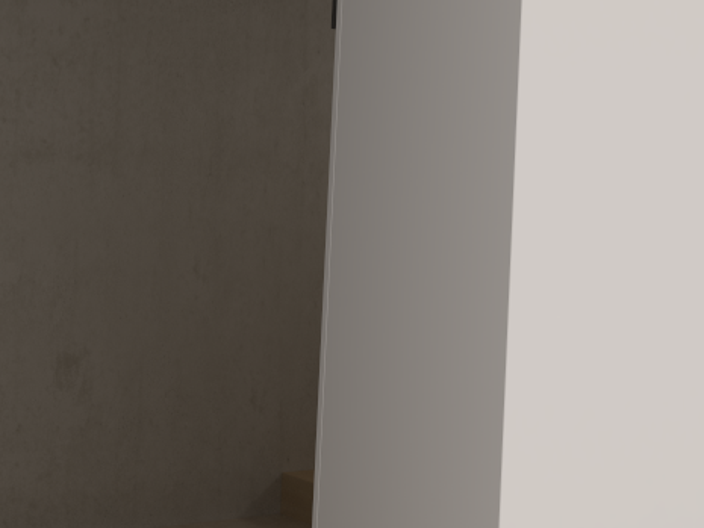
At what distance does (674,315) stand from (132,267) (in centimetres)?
300

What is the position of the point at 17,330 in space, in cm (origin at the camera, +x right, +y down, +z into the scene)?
(-129, 25, 517)

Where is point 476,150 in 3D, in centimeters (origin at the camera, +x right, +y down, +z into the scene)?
(25, -23, 268)

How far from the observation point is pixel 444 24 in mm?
2761

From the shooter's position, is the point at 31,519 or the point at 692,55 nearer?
the point at 692,55

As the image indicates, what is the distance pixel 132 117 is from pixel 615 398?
3094 millimetres

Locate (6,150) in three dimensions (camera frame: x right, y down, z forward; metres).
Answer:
(-1.32, -0.43, 5.09)

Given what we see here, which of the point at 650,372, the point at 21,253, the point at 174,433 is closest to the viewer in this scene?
the point at 650,372

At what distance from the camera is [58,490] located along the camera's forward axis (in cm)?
533

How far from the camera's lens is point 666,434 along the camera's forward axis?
9.57 feet

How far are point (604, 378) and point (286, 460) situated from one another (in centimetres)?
336

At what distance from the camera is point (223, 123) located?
5676 millimetres

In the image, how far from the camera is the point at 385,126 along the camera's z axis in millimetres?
2912

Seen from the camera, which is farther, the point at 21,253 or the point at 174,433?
the point at 174,433

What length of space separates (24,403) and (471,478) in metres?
2.94

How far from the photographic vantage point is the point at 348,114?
9.89 feet

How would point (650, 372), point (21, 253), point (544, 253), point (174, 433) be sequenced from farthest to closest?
point (174, 433) → point (21, 253) → point (650, 372) → point (544, 253)

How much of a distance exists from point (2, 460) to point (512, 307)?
3.11 meters

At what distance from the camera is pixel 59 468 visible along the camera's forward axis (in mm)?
5324

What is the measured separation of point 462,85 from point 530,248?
0.36 m

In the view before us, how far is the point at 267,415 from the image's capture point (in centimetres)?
592

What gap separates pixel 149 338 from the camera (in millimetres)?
5528

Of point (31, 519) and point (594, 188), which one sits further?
point (31, 519)
